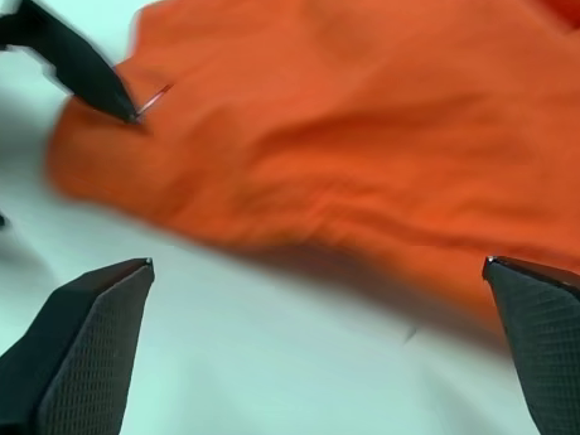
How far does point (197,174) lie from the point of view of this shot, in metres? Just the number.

0.197

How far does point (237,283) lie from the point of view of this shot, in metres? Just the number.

0.193

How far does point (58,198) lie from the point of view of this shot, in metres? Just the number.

0.217

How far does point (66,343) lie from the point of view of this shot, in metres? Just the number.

0.063

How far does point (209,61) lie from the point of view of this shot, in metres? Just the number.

0.230

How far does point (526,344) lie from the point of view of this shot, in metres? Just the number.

0.089

